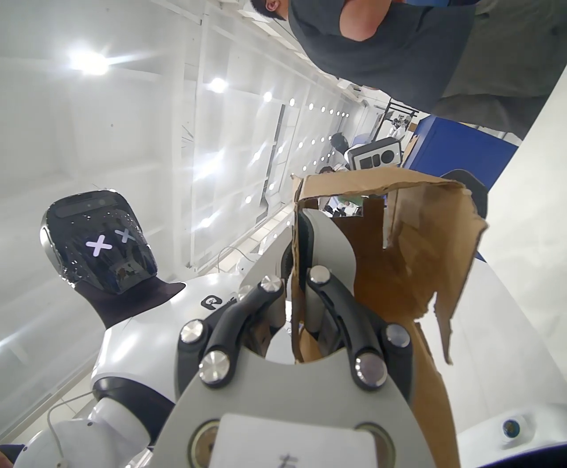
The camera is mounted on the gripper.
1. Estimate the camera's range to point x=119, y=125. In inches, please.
111.8 inches, roughly.
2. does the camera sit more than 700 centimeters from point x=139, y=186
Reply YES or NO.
NO
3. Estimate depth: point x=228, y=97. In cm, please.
Somewhere near 412.2 centimeters.
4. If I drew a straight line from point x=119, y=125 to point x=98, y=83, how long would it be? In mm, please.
Close to 548 millimeters.
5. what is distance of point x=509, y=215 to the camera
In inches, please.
I'd estimate 18.9 inches.
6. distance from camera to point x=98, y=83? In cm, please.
It's about 248.7 centimeters away.
